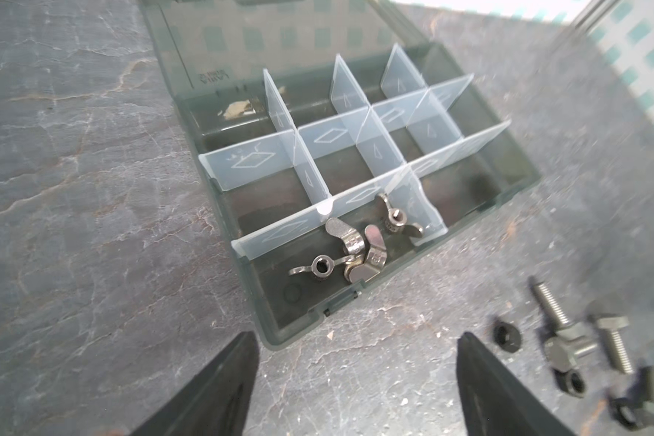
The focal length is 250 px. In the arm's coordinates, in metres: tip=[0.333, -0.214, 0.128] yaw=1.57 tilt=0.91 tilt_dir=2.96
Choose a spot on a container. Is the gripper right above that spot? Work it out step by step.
Container: pixel (270, 291)
Going straight down, the gripper lands at: (317, 338)
Error right in the image ≈ -0.040 m
Error up in the image ≈ 0.032 m
Image right, in the arm's axes = (cos(yaw), sin(yaw)) = (cos(1.57), sin(1.57)) = (0.001, 1.000)
Image up, in the arm's axes = (-sin(yaw), cos(yaw)) = (-1.000, 0.001)
Move = error right * image right + error up * image up = -0.040 * (0.001, 1.000) + 0.032 * (-1.000, 0.001) = (-0.032, -0.040) m
Target = tip + move = (0.333, -0.214) + (-0.032, -0.040) = (0.301, -0.254) m
Distance to move = sqrt((-0.032)^2 + (-0.040)^2) = 0.051 m
Lined up (within 0.02 m)? 0.051 >= 0.02, so no
